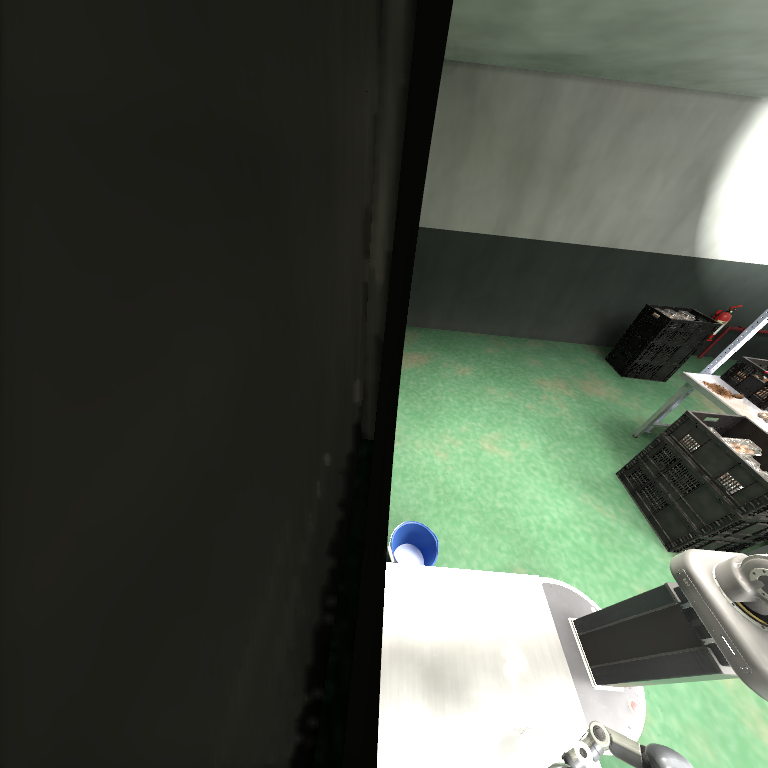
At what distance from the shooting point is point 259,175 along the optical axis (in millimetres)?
233

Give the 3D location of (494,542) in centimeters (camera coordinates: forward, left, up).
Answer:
(190.8, -76.9, -110.3)

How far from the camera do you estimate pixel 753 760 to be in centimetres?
127.1

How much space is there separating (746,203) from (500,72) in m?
3.137

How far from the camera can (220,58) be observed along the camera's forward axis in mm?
171

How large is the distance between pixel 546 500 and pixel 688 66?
3.483 meters

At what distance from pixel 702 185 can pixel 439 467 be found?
4.191 meters

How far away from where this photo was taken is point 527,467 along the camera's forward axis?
7.915 ft

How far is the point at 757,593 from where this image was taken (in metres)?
0.643

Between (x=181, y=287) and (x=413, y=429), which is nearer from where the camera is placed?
(x=181, y=287)

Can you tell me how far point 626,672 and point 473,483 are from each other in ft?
4.018

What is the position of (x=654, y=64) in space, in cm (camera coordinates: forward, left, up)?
(210.7, -207.9, 245.6)

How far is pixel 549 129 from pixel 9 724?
4.183 metres

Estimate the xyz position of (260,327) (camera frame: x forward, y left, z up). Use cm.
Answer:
(26.3, 11.8, 5.4)

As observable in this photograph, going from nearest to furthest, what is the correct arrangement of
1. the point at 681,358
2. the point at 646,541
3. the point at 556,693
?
the point at 556,693, the point at 646,541, the point at 681,358

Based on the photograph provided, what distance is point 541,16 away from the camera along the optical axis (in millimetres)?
1630

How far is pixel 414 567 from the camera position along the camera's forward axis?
0.952 meters

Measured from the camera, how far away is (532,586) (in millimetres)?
940

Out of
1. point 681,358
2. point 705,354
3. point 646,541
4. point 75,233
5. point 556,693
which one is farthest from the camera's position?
point 705,354

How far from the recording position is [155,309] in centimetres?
14.1

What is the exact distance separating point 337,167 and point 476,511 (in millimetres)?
2212

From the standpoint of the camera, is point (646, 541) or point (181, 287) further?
point (646, 541)

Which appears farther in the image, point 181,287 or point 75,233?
point 181,287
